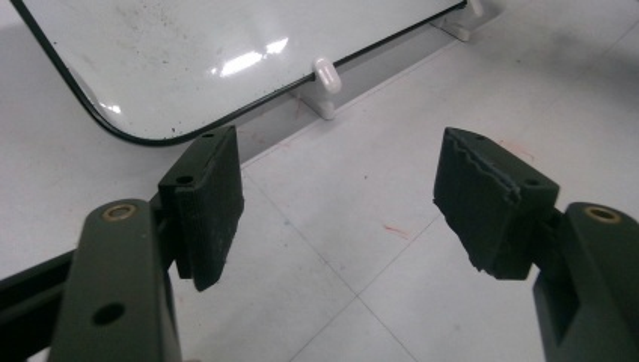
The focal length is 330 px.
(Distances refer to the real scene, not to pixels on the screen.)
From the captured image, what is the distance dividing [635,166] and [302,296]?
0.820 feet

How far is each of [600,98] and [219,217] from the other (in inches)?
12.84

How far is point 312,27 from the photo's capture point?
0.19 m

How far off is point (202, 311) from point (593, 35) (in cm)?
43.0

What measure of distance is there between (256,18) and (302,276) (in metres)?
0.14

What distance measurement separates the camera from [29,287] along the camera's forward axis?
2.58 inches

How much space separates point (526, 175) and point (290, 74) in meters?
0.14

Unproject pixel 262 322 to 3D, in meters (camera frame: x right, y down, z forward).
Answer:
(-0.024, 0.061, 0.140)

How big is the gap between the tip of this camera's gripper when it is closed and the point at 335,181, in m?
0.08

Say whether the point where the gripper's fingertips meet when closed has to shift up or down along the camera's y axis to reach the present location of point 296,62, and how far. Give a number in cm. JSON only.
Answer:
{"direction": "up", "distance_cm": 6.3}

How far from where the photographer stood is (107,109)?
13.9cm

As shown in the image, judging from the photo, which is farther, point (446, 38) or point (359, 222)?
point (446, 38)

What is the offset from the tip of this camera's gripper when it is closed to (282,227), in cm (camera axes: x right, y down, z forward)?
(-2.4, 2.8, 6.0)

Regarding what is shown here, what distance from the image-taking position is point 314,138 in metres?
0.20

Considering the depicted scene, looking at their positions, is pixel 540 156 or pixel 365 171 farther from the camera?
pixel 540 156

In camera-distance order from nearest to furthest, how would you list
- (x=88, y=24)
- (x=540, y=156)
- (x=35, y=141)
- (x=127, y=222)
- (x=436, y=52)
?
(x=127, y=222)
(x=88, y=24)
(x=35, y=141)
(x=540, y=156)
(x=436, y=52)

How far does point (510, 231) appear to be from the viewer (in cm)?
7.9

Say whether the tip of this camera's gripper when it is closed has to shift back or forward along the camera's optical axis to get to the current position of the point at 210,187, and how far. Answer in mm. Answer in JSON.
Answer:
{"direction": "back", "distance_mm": 26}

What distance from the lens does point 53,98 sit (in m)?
0.20

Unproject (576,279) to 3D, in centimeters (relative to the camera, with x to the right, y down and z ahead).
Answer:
(4.9, 1.9, 6.2)

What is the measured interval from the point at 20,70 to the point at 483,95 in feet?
1.05

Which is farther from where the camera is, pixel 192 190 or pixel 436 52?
pixel 436 52

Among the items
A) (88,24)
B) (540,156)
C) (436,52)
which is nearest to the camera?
(88,24)

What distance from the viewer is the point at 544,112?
0.816ft

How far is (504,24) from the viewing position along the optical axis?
1.049 feet

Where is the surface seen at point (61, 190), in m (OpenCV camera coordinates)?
(-0.131, 0.005, 0.165)

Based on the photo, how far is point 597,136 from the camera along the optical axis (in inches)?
9.48
